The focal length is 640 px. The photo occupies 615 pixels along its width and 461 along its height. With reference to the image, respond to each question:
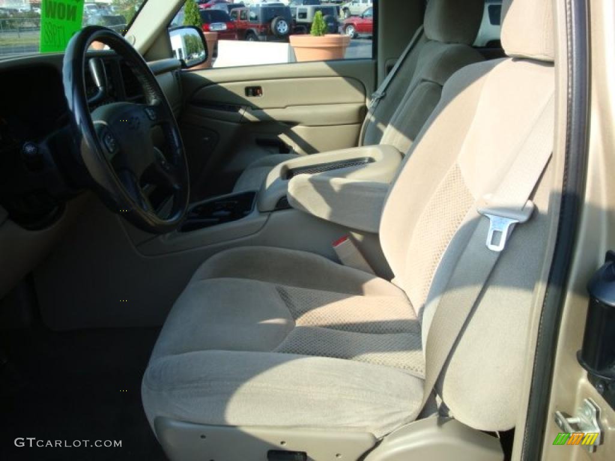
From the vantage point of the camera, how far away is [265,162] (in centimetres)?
273

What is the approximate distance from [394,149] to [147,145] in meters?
0.96

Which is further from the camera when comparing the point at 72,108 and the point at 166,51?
the point at 166,51

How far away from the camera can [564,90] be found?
0.86m

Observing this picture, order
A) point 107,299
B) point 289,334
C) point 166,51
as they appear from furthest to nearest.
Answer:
point 166,51 → point 107,299 → point 289,334

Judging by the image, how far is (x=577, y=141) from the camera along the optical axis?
0.85 metres

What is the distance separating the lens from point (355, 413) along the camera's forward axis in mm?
1130

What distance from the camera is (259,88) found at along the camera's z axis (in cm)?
306

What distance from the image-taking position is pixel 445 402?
1099 millimetres

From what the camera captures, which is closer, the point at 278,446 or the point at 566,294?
the point at 566,294

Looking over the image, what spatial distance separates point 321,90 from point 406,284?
1.81m

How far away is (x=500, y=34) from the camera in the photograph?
4.07ft

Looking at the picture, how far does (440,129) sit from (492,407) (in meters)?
0.69

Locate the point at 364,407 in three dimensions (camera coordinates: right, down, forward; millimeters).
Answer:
(102, 316, 1132)

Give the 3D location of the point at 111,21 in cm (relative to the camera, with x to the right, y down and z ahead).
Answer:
(-73, -78, 238)

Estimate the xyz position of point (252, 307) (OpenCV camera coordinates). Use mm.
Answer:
(-129, 179, 1486)

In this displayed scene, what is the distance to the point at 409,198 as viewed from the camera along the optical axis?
1.50 metres

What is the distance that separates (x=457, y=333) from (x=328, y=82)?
2.21m

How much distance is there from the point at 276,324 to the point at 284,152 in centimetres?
179

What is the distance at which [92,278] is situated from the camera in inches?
74.4

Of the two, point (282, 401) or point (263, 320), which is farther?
point (263, 320)

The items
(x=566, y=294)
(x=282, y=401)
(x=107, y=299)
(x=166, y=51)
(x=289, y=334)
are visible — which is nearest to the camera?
(x=566, y=294)

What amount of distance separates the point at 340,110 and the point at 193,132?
73cm
